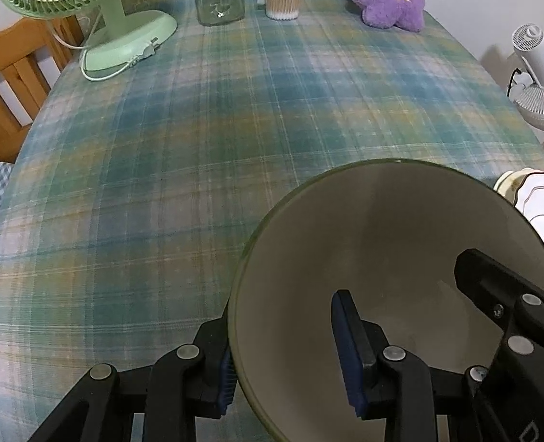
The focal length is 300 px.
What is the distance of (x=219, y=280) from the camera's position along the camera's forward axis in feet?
0.669

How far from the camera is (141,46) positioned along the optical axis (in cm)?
33.3

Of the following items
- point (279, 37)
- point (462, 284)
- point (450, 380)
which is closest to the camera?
point (450, 380)

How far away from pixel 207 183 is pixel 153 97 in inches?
5.92

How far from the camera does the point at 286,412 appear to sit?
0.258 ft

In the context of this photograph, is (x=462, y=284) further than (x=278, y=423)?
Yes

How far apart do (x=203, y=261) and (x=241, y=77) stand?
0.719 ft

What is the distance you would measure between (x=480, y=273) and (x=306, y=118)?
22.5 cm

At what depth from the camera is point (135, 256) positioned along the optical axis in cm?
21.2

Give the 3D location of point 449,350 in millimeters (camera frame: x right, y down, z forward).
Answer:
(86, 65, 117)

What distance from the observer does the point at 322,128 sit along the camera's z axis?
0.886ft

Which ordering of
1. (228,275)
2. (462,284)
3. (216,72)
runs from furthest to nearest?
(216,72)
(228,275)
(462,284)

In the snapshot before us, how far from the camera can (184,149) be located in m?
0.260

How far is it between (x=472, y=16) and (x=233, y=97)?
2.199 feet

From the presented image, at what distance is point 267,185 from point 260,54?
0.207 m

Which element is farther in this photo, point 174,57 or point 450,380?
point 174,57

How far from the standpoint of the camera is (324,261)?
126 mm

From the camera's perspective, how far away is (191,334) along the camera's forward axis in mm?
186

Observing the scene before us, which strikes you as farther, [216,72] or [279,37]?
[279,37]

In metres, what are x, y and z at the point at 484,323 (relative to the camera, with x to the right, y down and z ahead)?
(0.097, 0.048, 0.105)

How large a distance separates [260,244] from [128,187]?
190mm

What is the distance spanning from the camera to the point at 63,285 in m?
0.199

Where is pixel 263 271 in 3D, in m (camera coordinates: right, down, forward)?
(-0.003, 0.018, 0.104)
